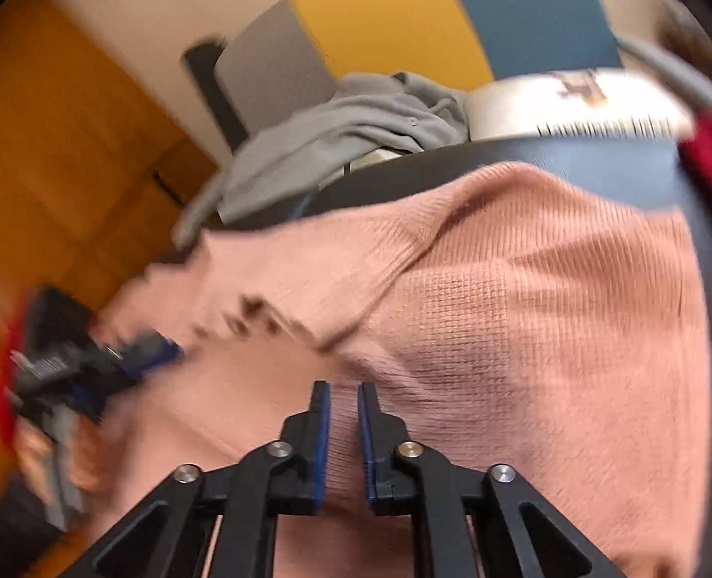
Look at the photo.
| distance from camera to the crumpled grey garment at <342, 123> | 0.555 metres. |
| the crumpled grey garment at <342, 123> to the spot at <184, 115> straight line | 1.116 metres. |
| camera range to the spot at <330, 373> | 0.150 metres. |
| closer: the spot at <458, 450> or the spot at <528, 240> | The spot at <458, 450>. |
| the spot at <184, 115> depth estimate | 1.133 metres. |
